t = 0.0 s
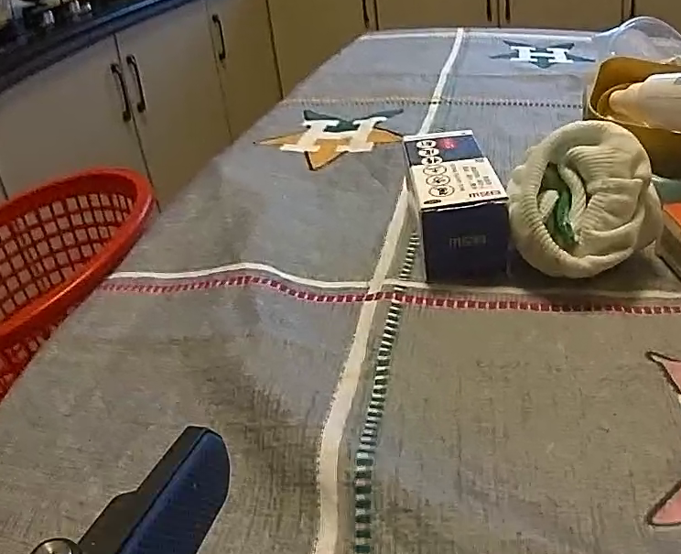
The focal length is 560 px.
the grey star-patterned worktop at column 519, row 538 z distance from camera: 12.8 cm
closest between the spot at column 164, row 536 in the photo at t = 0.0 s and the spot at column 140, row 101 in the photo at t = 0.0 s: The spot at column 164, row 536 in the photo at t = 0.0 s
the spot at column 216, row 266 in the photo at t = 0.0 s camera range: 25.5 cm
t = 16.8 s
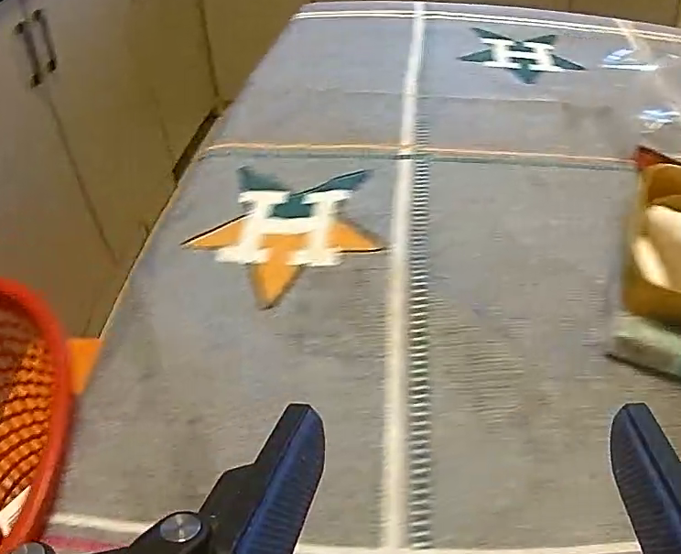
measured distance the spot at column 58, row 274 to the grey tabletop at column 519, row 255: 103.7 cm
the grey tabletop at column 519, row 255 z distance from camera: 26.7 cm
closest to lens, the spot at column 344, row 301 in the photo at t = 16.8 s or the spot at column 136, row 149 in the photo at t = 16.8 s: The spot at column 344, row 301 in the photo at t = 16.8 s
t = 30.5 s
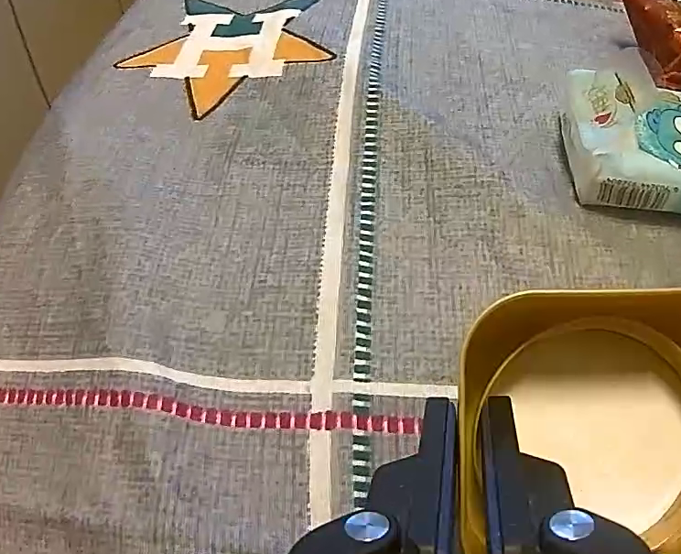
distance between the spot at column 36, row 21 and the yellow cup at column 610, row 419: 120.7 cm
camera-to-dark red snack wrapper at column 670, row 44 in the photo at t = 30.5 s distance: 20.3 cm
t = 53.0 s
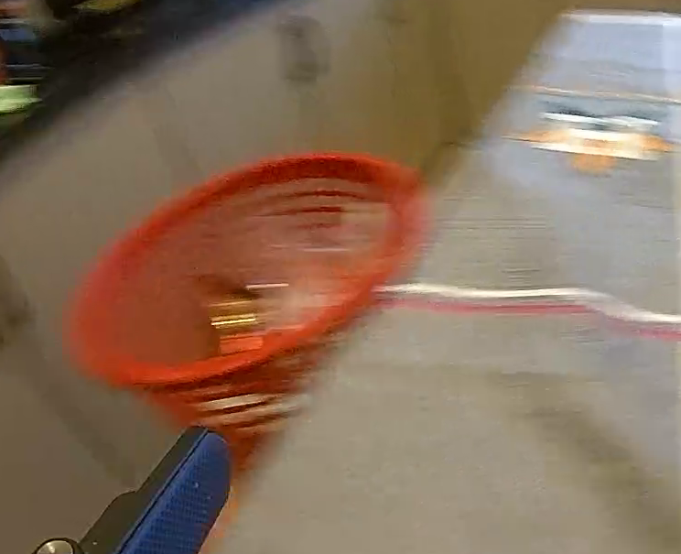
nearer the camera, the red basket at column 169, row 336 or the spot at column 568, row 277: The spot at column 568, row 277
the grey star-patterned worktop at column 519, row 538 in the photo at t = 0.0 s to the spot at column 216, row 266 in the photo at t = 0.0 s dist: 17.7 cm
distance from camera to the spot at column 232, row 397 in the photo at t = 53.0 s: 24.6 cm
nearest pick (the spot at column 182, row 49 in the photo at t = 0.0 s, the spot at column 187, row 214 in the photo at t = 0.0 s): The spot at column 187, row 214 in the photo at t = 0.0 s
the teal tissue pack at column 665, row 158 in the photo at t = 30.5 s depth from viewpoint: 17.1 cm
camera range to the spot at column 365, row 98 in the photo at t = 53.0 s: 135.5 cm
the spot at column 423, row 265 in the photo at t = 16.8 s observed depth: 26.7 cm
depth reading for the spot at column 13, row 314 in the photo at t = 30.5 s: 16.3 cm
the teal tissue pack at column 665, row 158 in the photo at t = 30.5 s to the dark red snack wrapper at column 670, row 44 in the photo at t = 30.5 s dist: 7.6 cm
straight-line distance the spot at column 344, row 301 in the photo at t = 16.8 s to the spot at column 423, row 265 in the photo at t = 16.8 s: 4.3 cm
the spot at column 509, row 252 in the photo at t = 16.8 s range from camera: 27.0 cm
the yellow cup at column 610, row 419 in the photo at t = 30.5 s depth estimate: 11.4 cm
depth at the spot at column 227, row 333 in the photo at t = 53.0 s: 33.7 cm
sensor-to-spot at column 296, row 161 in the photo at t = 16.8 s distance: 33.7 cm
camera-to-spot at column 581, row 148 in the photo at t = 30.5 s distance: 17.7 cm
